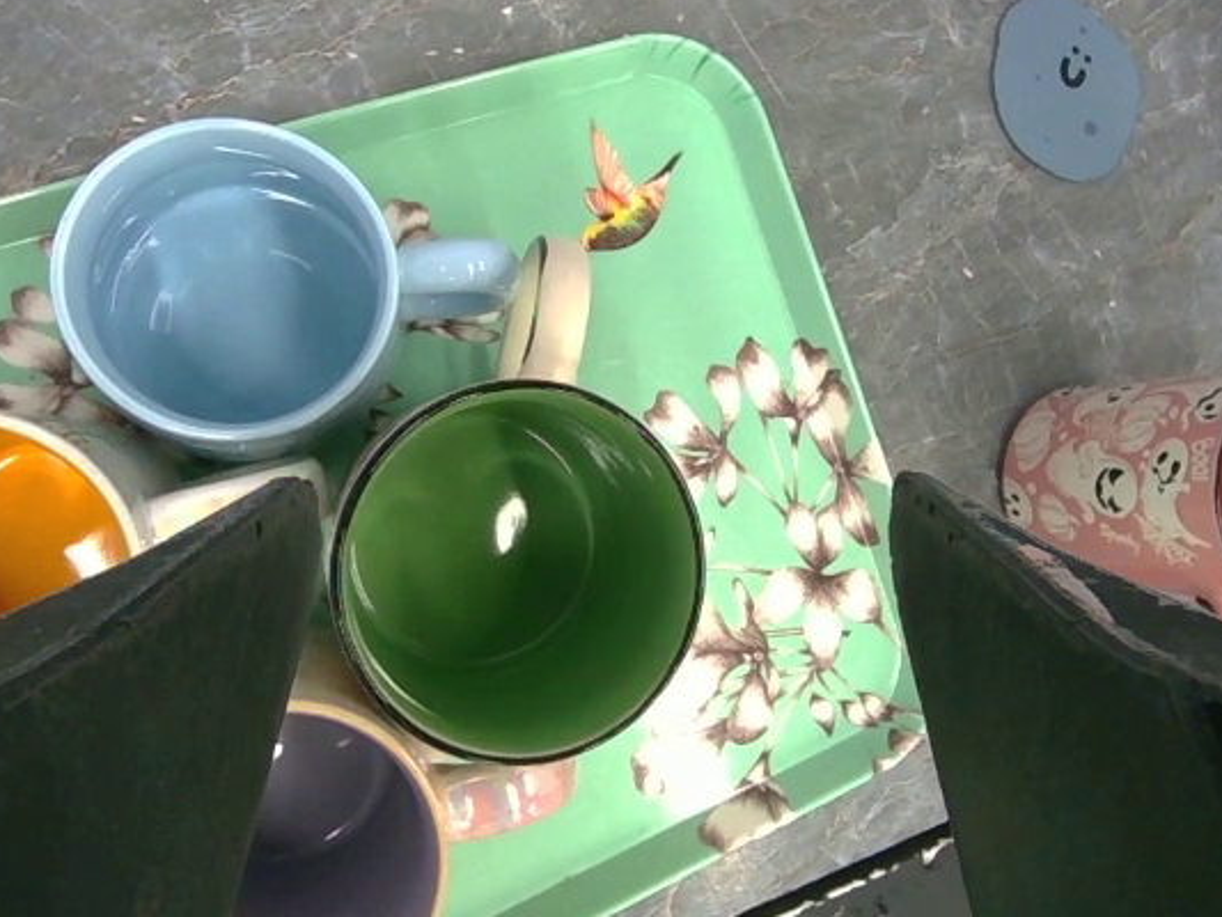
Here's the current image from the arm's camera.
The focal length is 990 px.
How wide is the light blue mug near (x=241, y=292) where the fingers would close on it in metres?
0.095 meters
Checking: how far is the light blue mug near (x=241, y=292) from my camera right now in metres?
0.350 meters
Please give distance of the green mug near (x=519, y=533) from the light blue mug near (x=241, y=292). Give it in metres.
0.131 meters
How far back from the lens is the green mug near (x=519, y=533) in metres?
0.364 meters
